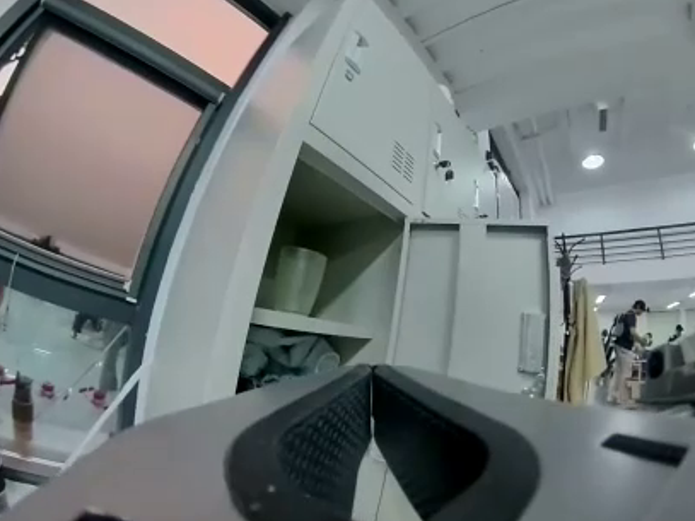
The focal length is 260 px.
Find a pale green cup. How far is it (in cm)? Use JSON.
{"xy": [299, 279], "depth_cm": 38.6}
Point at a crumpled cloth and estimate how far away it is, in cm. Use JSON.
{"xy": [279, 354], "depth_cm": 47.9}
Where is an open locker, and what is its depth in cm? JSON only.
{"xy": [354, 243], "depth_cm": 57.3}
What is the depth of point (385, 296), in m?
0.468
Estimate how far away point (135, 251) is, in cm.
75.9
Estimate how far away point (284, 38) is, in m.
0.893
